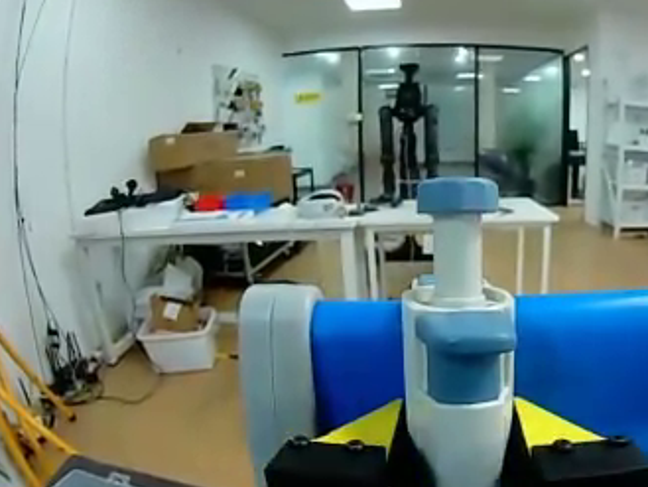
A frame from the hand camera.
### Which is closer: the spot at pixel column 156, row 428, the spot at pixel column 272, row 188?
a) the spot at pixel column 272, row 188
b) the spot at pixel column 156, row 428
b) the spot at pixel column 156, row 428

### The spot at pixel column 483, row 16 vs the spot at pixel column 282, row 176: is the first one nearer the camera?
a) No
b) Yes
a) No

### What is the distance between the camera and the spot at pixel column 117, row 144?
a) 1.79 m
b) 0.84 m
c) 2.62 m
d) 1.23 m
c) 2.62 m

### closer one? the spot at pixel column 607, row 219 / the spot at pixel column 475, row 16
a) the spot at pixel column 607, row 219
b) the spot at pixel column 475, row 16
a) the spot at pixel column 607, row 219

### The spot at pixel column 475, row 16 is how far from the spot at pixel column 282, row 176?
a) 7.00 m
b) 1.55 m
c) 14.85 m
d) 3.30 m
d) 3.30 m

